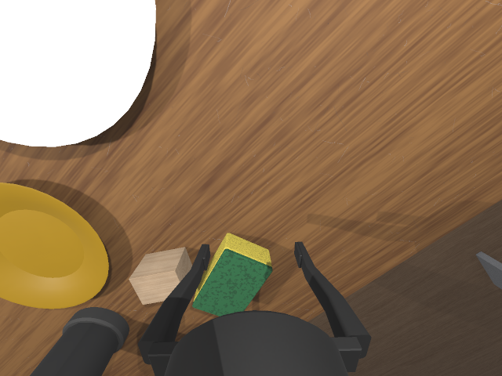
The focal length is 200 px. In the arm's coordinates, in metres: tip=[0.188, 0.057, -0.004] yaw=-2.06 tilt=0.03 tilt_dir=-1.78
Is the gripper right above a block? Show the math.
Block: at (160, 274)
Going straight down, the gripper lands at: (249, 203)
Gap right in the image ~ -0.108 m
Gap up in the image ~ -0.067 m
Image right, in the arm's axes = (cos(yaw), sin(yaw)) = (cos(-2.06), sin(-2.06)) = (-0.470, -0.883)
Image up, in the arm's axes = (-sin(yaw), cos(yaw)) = (0.883, -0.470)
Move = gap right * image right + gap up * image up = -0.108 * (-0.470, -0.883) + (-0.067) * (0.883, -0.470) = (-0.008, 0.127) m
Goal = tip + move = (0.188, 0.057) + (-0.008, 0.127) = (0.180, 0.184) m
Distance to move = sqrt((-0.008)**2 + 0.127**2) = 0.127 m
Lined up (within 0.02 m)? 0.127 >= 0.02, so no
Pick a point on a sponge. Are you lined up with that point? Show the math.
Sponge: at (233, 276)
Going straight down, the gripper lands at: (249, 203)
Gap right in the image ~ -0.023 m
Gap up in the image ~ -0.080 m
Image right, in the arm's axes = (cos(yaw), sin(yaw)) = (cos(-2.06), sin(-2.06)) = (-0.470, -0.883)
Image up, in the arm's axes = (-sin(yaw), cos(yaw)) = (0.883, -0.470)
Move = gap right * image right + gap up * image up = -0.023 * (-0.470, -0.883) + (-0.080) * (0.883, -0.470) = (-0.060, 0.058) m
Goal = tip + move = (0.188, 0.057) + (-0.060, 0.058) = (0.128, 0.115) m
Distance to move = sqrt((-0.060)**2 + 0.058**2) = 0.083 m
Lined up (within 0.02 m)? 0.083 >= 0.02, so no
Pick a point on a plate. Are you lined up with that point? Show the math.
Plate: at (47, 251)
Going straight down, the gripper lands at: (249, 203)
Gap right in the image ~ -0.272 m
Gap up in the image ~ -0.057 m
Image right, in the arm's axes = (cos(yaw), sin(yaw)) = (cos(-2.06), sin(-2.06)) = (-0.470, -0.883)
Image up, in the arm's axes = (-sin(yaw), cos(yaw)) = (0.883, -0.470)
Move = gap right * image right + gap up * image up = -0.272 * (-0.470, -0.883) + (-0.057) * (0.883, -0.470) = (0.078, 0.267) m
Goal = tip + move = (0.188, 0.057) + (0.078, 0.267) = (0.266, 0.324) m
Distance to move = sqrt(0.078**2 + 0.267**2) = 0.278 m
Lined up (within 0.02 m)? 0.278 >= 0.02, so no
